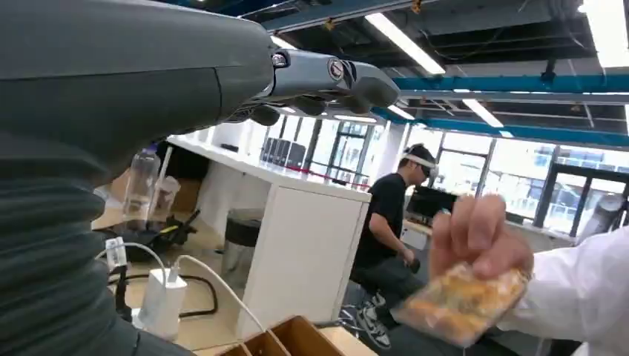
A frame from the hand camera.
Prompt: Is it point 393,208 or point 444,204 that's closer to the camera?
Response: Point 393,208

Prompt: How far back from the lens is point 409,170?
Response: About 6.3 feet

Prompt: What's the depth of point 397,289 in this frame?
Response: About 5.9 feet

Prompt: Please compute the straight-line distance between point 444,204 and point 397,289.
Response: About 4.2 feet

